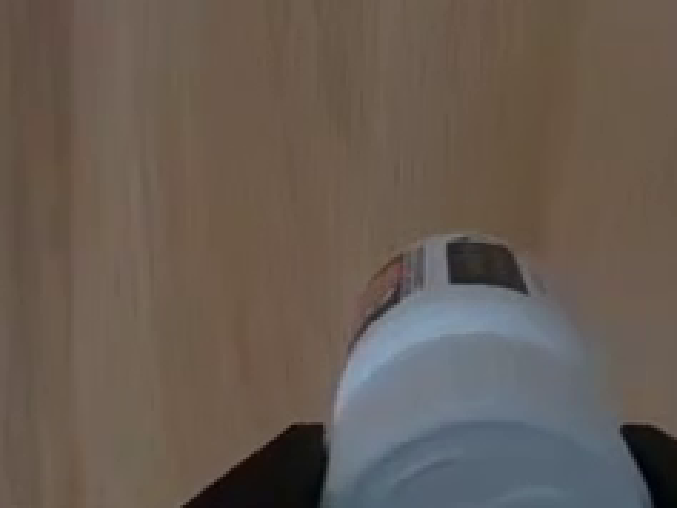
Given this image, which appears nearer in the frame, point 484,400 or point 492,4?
point 484,400

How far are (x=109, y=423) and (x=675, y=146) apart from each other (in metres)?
0.153

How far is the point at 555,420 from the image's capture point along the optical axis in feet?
0.272

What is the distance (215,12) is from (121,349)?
0.278ft

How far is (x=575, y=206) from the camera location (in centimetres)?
20.8

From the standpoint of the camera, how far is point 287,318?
224 millimetres

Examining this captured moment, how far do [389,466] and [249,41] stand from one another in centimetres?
14.1

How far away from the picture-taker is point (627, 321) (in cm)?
21.4

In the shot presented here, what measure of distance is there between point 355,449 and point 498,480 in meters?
0.014

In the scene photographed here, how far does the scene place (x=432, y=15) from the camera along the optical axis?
0.655 ft

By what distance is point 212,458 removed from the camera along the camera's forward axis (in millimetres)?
237

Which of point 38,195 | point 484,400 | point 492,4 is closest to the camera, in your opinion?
point 484,400

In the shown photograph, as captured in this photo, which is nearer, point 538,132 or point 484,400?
point 484,400

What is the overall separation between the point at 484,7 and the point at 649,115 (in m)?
0.043

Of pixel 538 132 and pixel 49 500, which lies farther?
pixel 49 500

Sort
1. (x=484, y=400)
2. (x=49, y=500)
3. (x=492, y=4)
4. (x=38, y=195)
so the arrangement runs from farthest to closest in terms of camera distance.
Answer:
(x=49, y=500) → (x=38, y=195) → (x=492, y=4) → (x=484, y=400)

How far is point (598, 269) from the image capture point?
211 mm

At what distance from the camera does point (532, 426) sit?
83mm

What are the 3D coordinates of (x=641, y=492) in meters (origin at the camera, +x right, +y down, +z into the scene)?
(0.029, 0.023, 0.084)

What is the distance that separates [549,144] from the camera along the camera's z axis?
0.204 meters

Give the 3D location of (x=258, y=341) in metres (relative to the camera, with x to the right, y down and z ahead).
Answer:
(-0.019, 0.021, 0.226)

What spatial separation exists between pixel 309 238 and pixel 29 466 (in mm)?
99

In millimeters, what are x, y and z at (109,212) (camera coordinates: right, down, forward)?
(-53, -9, 223)
